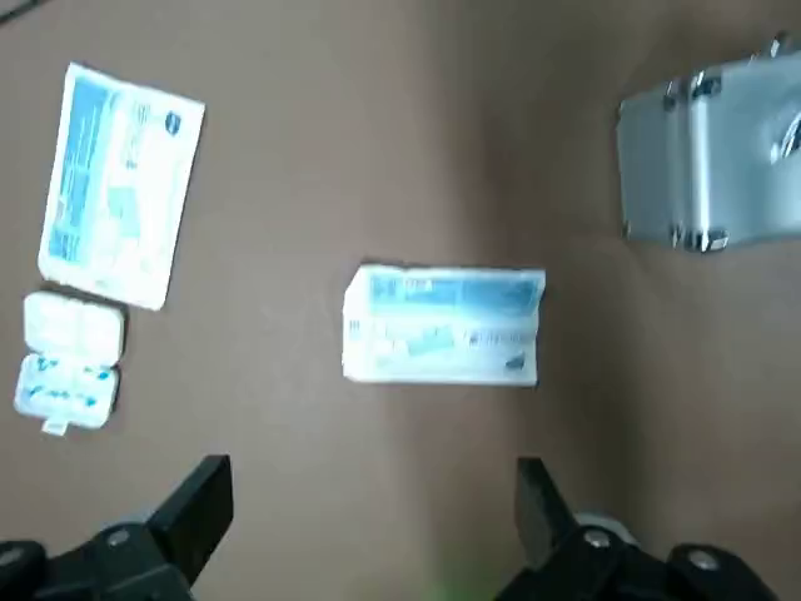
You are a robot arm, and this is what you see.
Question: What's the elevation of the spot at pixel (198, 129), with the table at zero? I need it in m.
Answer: Around 0.000 metres

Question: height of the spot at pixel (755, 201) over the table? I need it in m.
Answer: Around 0.157 metres

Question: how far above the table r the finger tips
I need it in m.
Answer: Around 0.444 metres

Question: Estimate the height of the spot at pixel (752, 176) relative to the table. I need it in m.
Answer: Around 0.156 metres

